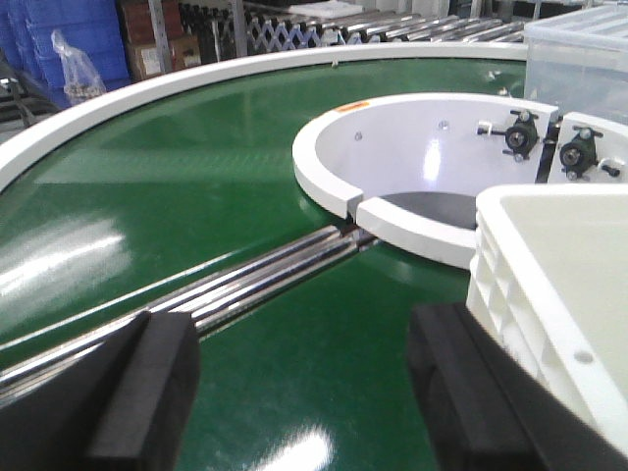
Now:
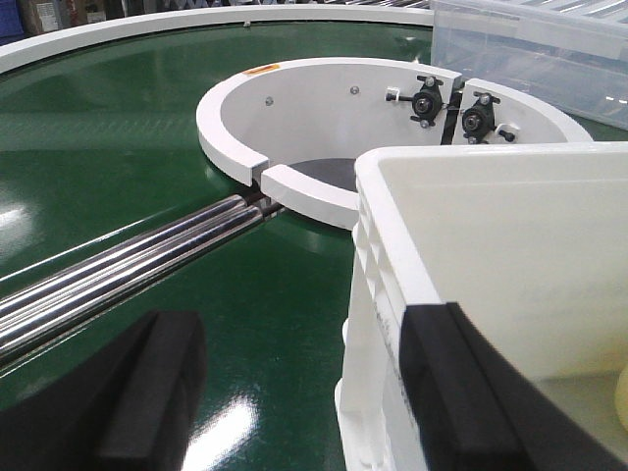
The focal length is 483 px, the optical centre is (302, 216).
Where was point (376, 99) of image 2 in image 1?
[466, 133]
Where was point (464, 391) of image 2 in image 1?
on the gripper
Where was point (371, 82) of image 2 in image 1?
[462, 117]
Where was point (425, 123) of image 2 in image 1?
[519, 157]
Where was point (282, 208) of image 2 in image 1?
[375, 239]
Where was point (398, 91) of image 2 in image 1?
[490, 126]
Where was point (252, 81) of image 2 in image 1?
[344, 118]
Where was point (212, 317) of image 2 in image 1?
[314, 342]
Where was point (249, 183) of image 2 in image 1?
[344, 216]
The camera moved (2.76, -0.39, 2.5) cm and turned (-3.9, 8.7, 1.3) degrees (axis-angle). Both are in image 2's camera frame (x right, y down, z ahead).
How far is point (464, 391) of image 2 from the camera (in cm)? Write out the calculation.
Same point in image 1: it moves with the camera, so can't triangulate
Estimated depth ≈ 8.3 cm
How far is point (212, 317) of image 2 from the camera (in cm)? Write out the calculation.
Same point in image 1: (314, 342)
Lens distortion: small
Corrected for the turn = (314, 342) rotated by (3.9, -8.7, -1.3) degrees = (243, 309)
Shift in x = 243 − 212 = 31 px
Pixels from centre = 243 − 302 = -59 px
Depth = (focal length × move right − pixels from centre × move ahead) / shift = (483 × 2.76 − (-59) × 2.5) / 31 = (1333.08 − (-147.5)) / 31 = 1480.58 / 31 = 47.8 cm
